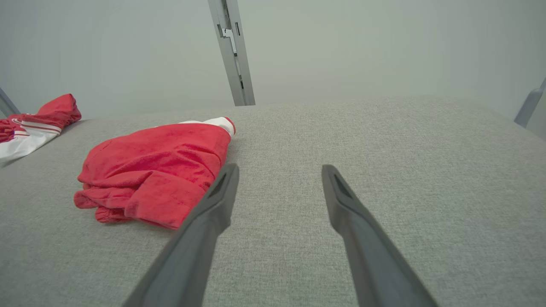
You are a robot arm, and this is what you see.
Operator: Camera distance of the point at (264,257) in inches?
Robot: 6.9
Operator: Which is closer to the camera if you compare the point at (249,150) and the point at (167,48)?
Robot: point at (249,150)
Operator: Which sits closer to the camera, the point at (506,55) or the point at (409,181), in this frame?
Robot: point at (409,181)
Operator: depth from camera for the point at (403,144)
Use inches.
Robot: 10.6
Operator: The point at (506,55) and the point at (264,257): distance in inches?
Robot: 36.4
